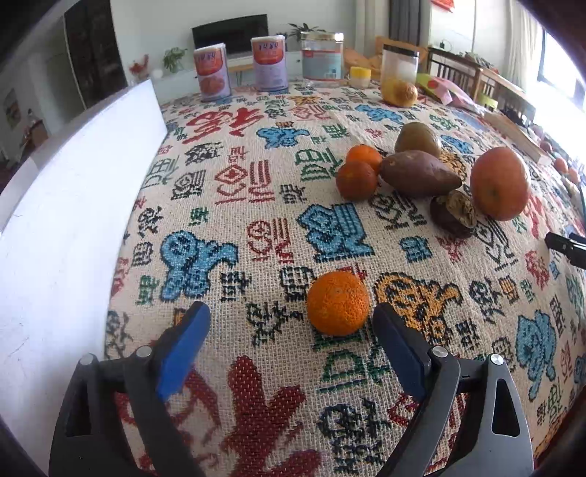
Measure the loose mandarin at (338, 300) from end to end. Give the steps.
Physical span ~ 3.3 cm
Opposite edges: (338, 270), (338, 336)
Apparent span = 336 - 270 = 66 px
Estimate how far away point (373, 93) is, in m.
0.368
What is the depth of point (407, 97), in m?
0.295
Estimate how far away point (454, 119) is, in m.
0.312
